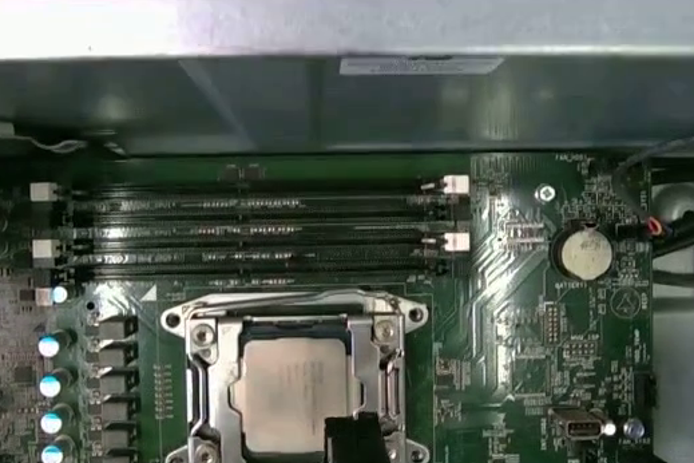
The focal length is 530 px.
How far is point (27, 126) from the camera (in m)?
0.161
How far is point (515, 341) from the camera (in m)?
0.209
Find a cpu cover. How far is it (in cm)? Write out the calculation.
Pixel: (209, 388)
Edge pixels: (188, 388), (404, 381)
Size in the image = √((404 - 188)² + (388 - 381)²) = 216 px
Physical size ≈ 8.2 cm
Depth = focal length · physical size / size in the image = 530 · 8.2 / 216 = 20.1 cm
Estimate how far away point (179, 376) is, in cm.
20.5
